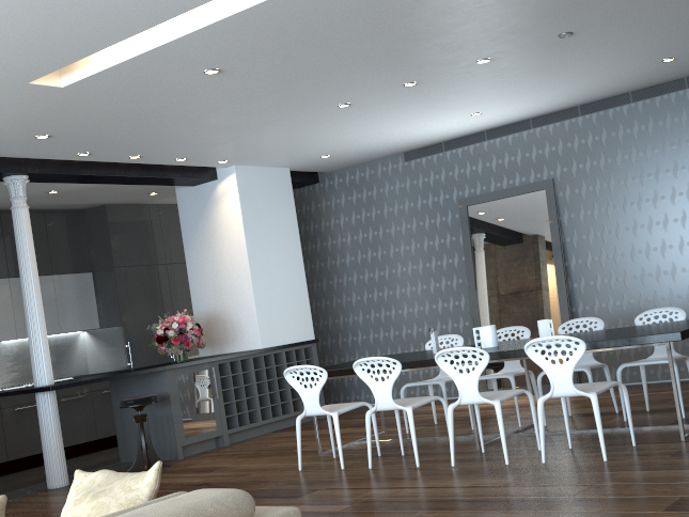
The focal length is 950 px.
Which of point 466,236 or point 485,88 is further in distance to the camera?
point 466,236

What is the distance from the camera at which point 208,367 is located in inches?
388

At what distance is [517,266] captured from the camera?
1042 cm

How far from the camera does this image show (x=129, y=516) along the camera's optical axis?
2.65m

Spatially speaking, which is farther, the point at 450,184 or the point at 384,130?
the point at 450,184

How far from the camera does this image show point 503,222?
10554 mm

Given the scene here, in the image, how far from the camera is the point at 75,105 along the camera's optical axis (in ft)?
23.2

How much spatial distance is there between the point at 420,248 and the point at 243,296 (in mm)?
2223

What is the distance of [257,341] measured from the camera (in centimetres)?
1049

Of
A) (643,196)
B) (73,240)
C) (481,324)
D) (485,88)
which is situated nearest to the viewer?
(485,88)

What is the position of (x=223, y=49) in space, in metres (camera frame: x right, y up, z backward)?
(-0.79, 1.36, -6.24)

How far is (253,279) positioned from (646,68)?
4.66 metres

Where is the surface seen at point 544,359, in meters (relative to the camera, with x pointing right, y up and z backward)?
(1.31, -0.66, -6.17)

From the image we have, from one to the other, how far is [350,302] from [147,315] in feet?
8.57

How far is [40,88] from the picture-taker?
6.51 meters

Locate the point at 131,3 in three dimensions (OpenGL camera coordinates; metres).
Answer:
(-1.14, 1.37, -5.17)

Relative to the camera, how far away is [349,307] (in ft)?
39.3

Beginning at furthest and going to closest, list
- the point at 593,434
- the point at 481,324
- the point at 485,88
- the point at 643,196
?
1. the point at 481,324
2. the point at 643,196
3. the point at 485,88
4. the point at 593,434

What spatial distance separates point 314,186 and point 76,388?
384 centimetres

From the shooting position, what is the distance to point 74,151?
8.66 m

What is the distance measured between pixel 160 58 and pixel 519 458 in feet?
11.9

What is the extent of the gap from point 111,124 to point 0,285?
4111 mm

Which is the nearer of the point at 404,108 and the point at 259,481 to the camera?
the point at 259,481
